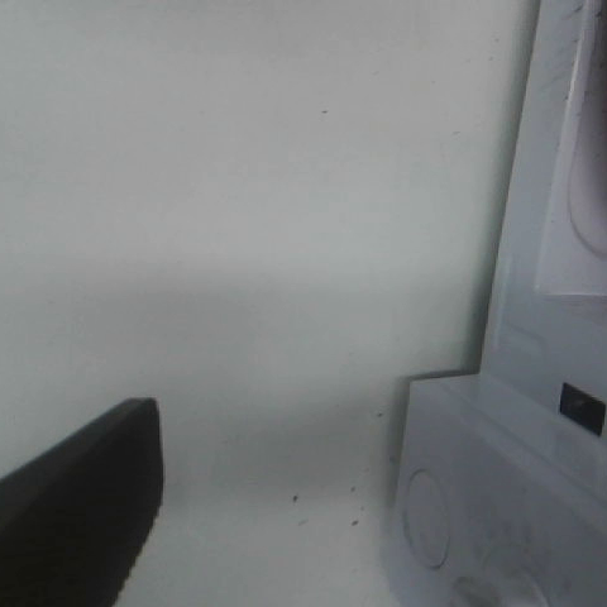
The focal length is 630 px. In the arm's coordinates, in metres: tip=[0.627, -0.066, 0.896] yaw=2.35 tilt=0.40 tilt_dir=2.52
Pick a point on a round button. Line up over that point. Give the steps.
Round button: pixel (428, 530)
Where the gripper would land: (237, 256)
Gap right in the picture ~ 0.059 m
Gap up in the picture ~ -0.104 m
Picture right, in the arm's axes = (cos(yaw), sin(yaw)) = (cos(2.35), sin(2.35)) = (-0.703, 0.711)
Picture up, in the arm's axes = (-sin(yaw), cos(yaw)) = (-0.711, -0.703)
Move = gap right * picture right + gap up * picture up = 0.059 * (-0.703, 0.711) + (-0.104) * (-0.711, -0.703) = (0.032, 0.115) m
New position = tip + move = (0.627, -0.066) + (0.032, 0.115) = (0.659, 0.049) m
Length of the move = sqrt(0.032**2 + 0.115**2) = 0.119 m
Lined up to begin with (within 0.02 m)? 0.119 >= 0.02, so no
